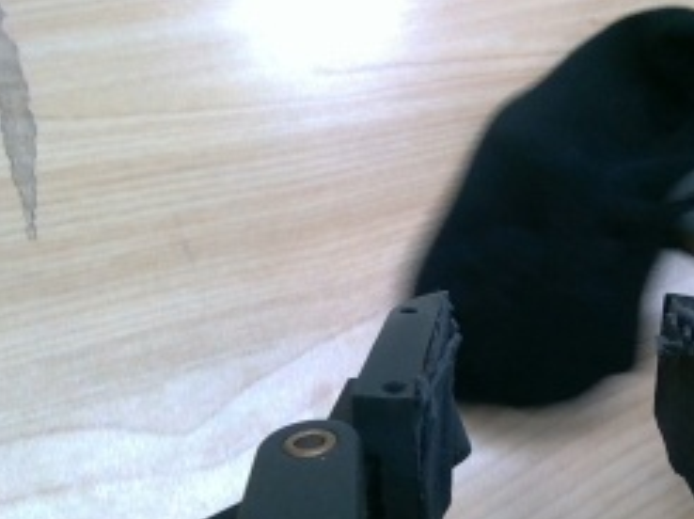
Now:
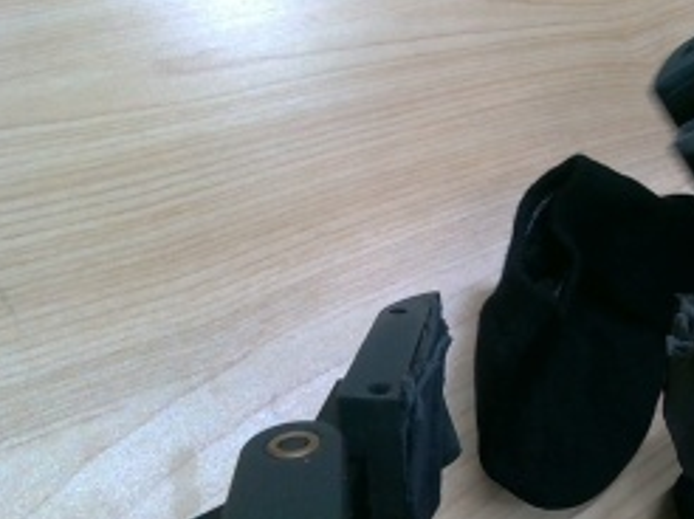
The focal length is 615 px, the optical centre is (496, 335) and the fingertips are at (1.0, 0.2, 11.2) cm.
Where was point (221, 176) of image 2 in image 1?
[360, 161]
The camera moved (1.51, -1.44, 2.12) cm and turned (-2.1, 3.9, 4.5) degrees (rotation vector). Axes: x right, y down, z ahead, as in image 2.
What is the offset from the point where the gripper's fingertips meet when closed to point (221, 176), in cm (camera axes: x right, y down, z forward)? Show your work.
Same point in image 1: (360, 161)
Lens distortion: small
Corrected for the turn = (360, 161) rotated by (2.1, -3.9, -4.5) degrees = (299, 146)
Shift in x = 299 - 221 = 78 px
Pixels from centre = 299 - 496 = -197 px
Depth = (focal length * move right - pixels from centre * move ahead) / shift = (615 * 1.51 - (-197) * 2.12) / 78 = (928.65 - (-417.64)) / 78 = 1346.29 / 78 = 17.3 cm
Right of the camera = (x - centre x) * depth / focal length = (221 - 496) * 17.3 / 615 = -7.7 cm
Down from the camera = (y - centre y) * depth / focal length = (176 - 335) * 17.3 / 615 = -4.5 cm
From the fingertips = (right, down, depth) - fingertips = (-7.7, -4.5, 17.3) - (1.0, 0.2, 11.2) = (-8.7, -4.7, 6.1) cm
Would the fingertips close on that exact spot? no
